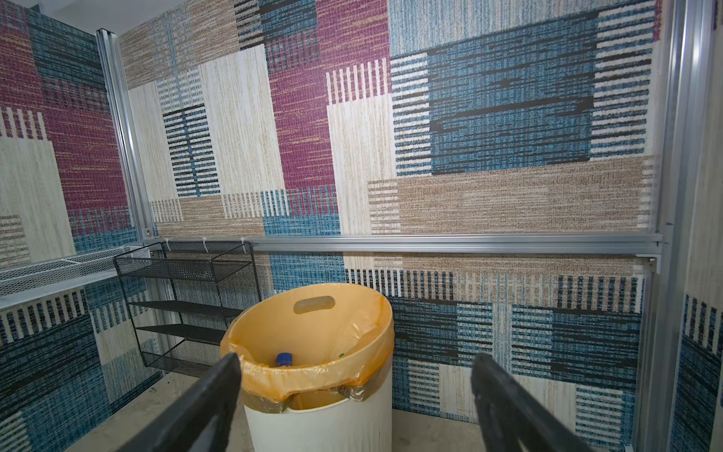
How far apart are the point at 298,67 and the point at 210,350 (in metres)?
0.791

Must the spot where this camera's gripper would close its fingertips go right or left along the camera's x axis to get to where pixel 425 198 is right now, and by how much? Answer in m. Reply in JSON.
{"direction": "right", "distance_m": 0.140}

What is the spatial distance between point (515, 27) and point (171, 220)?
3.047ft

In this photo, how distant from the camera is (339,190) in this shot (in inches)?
22.64

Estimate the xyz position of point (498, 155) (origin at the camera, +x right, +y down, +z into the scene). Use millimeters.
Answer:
(257, -115, 465)

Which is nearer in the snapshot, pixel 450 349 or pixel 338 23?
pixel 338 23

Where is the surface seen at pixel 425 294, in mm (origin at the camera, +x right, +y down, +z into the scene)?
(150, 149, 564)

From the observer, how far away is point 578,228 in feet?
1.473

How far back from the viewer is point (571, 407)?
0.498 metres

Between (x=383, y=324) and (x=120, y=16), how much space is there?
96.8cm

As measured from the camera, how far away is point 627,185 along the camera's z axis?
416 mm

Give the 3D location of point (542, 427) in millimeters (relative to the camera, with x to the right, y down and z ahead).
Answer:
(45, 46, 61)

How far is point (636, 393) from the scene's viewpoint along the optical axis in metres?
0.458

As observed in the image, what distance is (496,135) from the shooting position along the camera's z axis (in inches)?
18.08

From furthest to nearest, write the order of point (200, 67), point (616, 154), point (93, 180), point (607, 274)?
point (93, 180) → point (200, 67) → point (607, 274) → point (616, 154)

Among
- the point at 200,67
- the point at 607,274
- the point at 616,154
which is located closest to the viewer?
the point at 616,154

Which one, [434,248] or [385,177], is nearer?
[434,248]

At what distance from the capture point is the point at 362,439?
34.6cm

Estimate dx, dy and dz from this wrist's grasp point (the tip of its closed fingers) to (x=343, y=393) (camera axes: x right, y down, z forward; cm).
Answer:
(-1.6, 15.5, 23.2)

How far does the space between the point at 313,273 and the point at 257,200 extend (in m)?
0.225

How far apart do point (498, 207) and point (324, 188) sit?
36.1cm

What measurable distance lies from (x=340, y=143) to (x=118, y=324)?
0.793 meters

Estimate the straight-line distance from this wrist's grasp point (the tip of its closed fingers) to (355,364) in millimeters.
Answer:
248

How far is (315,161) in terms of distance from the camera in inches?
22.72

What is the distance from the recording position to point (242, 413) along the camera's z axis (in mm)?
618

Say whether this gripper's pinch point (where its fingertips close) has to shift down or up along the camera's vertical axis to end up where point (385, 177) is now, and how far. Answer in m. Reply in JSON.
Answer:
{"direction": "up", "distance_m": 0.141}

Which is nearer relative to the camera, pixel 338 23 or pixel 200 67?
pixel 338 23
